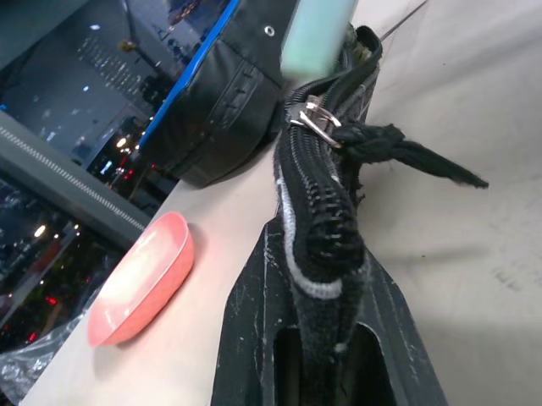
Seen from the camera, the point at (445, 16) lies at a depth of 0.299 m.
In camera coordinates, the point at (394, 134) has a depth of 0.082 m.
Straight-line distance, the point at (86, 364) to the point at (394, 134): 0.455 m.
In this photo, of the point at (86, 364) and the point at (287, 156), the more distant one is the point at (86, 364).
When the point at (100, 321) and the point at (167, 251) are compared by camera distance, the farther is the point at (167, 251).
